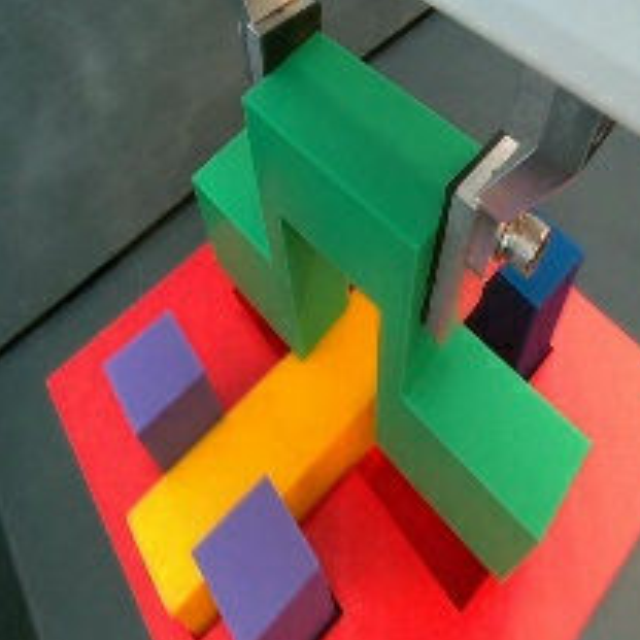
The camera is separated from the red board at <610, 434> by 8.3 inches.
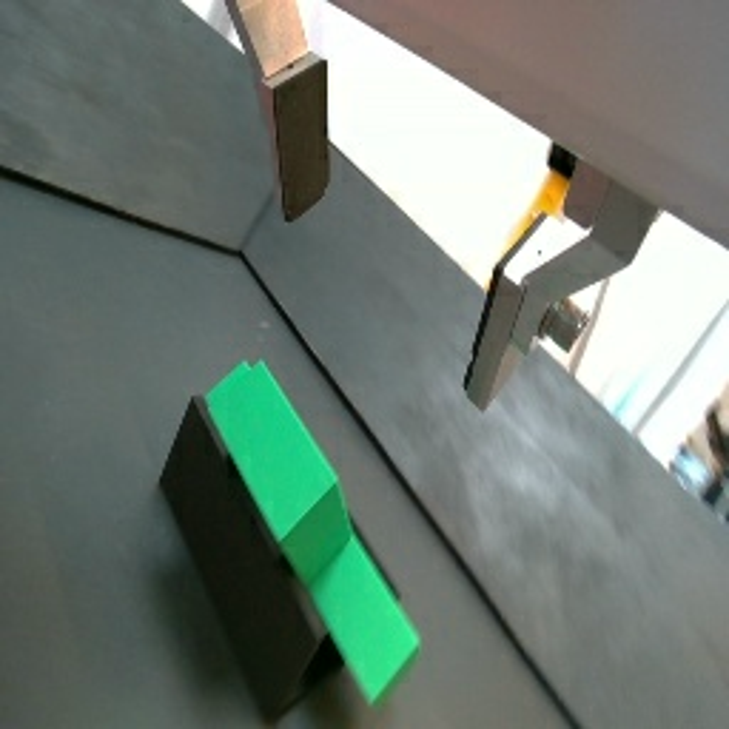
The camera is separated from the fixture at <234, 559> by 8.6 inches.
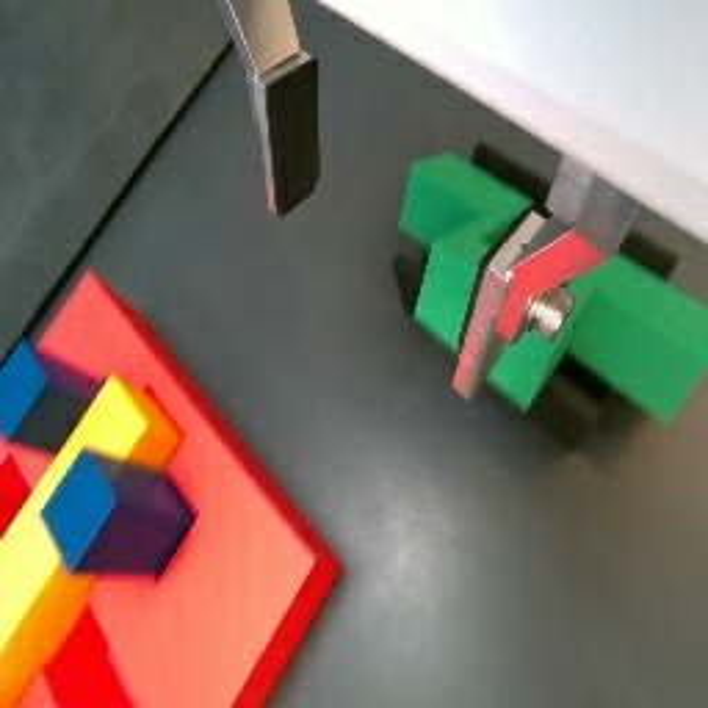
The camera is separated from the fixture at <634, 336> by 7.8 inches.
